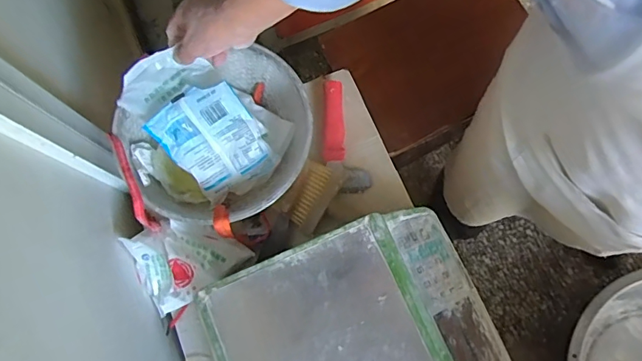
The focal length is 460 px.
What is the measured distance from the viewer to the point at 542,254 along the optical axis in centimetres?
124.0

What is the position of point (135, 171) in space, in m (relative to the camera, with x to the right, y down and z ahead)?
(-0.231, -0.012, 0.577)

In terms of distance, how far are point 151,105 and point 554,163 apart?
0.48m

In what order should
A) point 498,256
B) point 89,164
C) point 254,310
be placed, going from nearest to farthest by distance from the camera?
1. point 254,310
2. point 89,164
3. point 498,256

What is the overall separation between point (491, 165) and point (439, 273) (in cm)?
16.7

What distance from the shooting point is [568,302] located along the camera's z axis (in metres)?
1.20

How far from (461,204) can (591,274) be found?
67.0 cm

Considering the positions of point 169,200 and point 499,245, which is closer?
point 169,200

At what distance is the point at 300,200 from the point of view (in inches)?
25.07

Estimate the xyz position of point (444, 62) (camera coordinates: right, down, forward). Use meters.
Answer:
(0.237, -0.225, 0.885)

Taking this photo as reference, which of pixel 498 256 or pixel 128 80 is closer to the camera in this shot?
pixel 128 80

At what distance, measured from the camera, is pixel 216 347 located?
20.10 inches

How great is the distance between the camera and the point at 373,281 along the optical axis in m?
0.53

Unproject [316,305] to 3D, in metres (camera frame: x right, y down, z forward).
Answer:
(-0.005, 0.141, 0.522)

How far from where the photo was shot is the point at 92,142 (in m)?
0.59

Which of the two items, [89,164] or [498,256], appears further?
[498,256]

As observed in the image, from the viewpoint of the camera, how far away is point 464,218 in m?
0.82

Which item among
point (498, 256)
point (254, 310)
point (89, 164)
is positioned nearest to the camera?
point (254, 310)

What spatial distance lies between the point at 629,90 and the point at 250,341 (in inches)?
16.46

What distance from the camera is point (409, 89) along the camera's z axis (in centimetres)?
86.8

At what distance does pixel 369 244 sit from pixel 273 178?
185 mm

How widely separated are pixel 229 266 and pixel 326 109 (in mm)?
259

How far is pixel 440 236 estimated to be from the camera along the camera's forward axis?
23.79 inches
